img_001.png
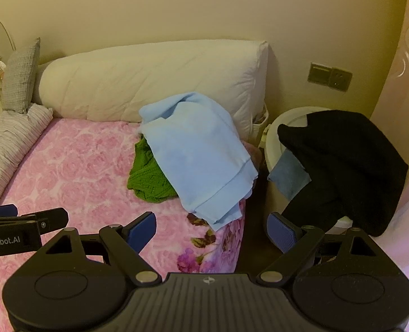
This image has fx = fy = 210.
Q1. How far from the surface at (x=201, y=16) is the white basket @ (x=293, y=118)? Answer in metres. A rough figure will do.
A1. 0.48 m

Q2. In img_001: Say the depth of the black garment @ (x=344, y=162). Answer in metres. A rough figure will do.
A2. 0.41 m

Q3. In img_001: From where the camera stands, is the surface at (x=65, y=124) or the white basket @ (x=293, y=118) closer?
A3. the white basket @ (x=293, y=118)

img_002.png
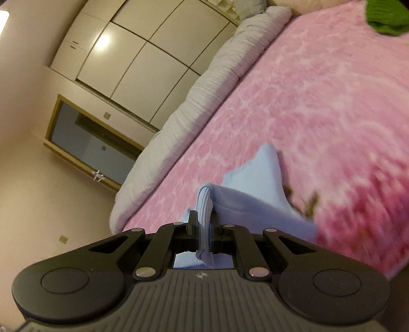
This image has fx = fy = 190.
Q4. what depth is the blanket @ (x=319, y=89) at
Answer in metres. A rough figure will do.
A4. 0.37 m

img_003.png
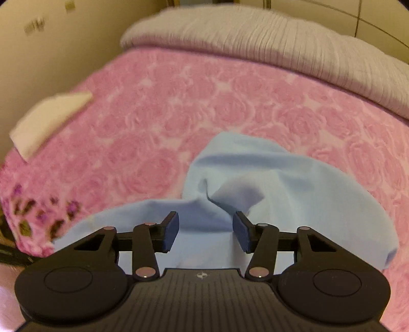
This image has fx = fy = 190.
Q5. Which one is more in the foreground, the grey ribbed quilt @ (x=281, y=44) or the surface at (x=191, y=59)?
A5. the grey ribbed quilt @ (x=281, y=44)

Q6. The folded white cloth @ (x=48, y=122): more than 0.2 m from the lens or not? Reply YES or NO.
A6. YES

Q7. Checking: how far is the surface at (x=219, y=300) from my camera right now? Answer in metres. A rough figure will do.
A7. 0.05 m

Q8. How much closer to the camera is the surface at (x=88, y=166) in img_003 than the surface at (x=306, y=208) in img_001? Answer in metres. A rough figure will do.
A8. 0.07 m

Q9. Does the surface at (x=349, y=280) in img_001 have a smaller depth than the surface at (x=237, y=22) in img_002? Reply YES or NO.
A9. YES

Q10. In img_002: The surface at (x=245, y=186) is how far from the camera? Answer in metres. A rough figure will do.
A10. 0.39 m

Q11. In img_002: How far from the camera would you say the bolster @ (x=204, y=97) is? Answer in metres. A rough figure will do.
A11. 0.96 m

